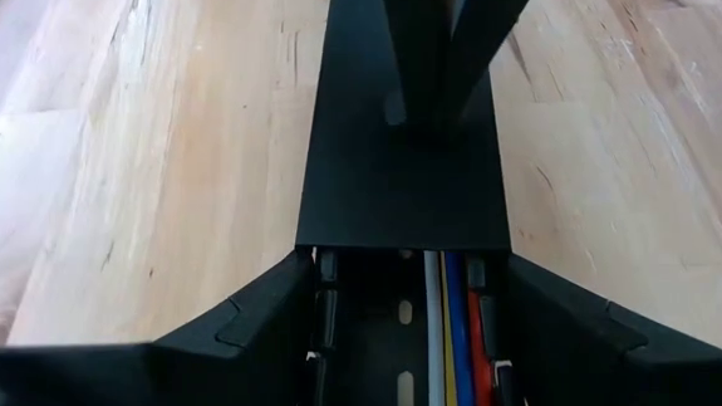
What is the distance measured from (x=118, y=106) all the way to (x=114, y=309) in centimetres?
9.8

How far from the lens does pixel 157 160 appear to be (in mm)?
173

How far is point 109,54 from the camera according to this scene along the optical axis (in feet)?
0.682

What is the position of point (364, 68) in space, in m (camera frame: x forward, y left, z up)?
(0.115, -0.001, 0.038)

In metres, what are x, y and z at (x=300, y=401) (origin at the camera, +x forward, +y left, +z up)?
(0.085, 0.013, -0.042)

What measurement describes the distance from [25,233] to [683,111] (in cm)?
26.9

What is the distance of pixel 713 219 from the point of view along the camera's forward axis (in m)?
0.139

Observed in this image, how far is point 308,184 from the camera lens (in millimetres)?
100

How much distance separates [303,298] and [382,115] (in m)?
0.051

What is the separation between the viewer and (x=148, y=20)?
21.9 centimetres

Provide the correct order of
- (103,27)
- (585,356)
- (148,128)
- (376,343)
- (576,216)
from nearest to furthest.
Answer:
(585,356) → (376,343) → (576,216) → (148,128) → (103,27)

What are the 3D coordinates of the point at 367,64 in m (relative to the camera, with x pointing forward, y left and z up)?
(0.116, -0.002, 0.039)

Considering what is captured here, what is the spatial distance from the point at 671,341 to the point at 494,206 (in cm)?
4.3

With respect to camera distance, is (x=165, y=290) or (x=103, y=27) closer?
(x=165, y=290)

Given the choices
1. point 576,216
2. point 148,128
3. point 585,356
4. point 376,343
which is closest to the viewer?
point 585,356

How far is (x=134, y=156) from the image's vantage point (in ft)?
0.574

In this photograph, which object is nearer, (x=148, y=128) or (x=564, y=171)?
(x=564, y=171)

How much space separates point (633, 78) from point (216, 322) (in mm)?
192

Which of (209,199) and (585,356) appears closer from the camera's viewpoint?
(585,356)

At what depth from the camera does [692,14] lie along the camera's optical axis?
0.188 metres

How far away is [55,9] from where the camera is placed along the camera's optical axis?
0.231m

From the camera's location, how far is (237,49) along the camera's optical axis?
202mm

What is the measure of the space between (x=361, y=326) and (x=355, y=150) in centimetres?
4.3
